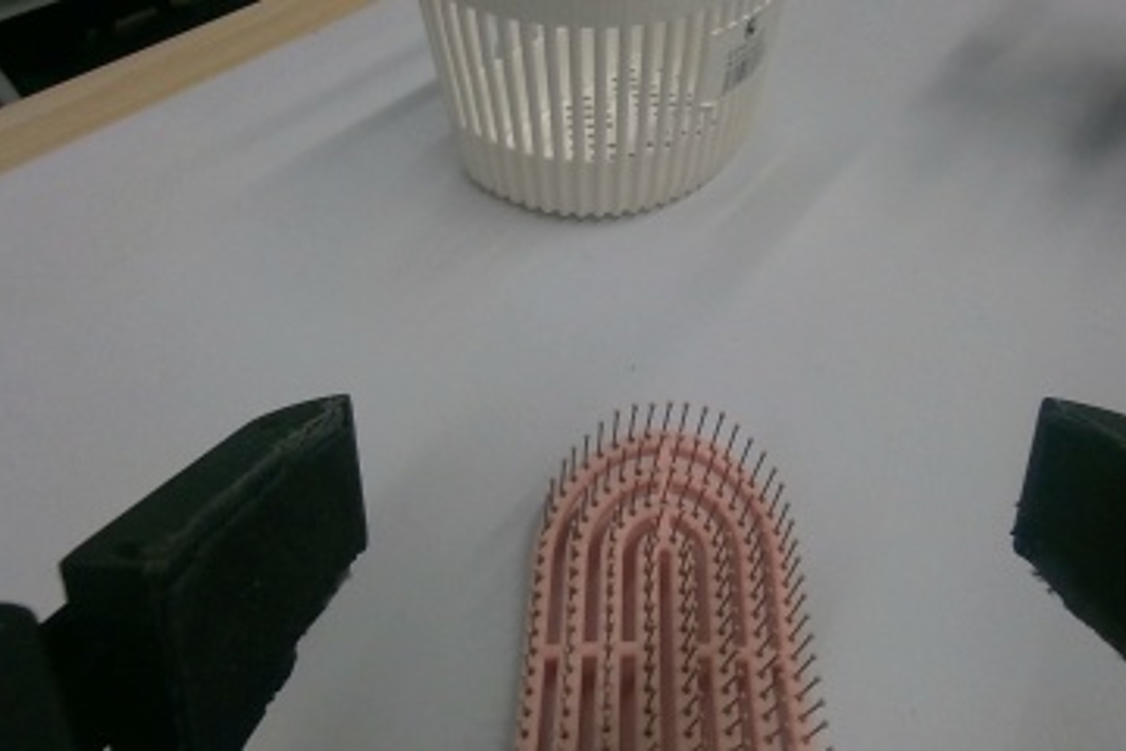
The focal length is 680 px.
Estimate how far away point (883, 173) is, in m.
0.313
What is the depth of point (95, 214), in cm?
27.3
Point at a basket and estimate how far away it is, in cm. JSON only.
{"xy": [602, 89], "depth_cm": 23.3}
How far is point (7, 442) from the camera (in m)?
0.209
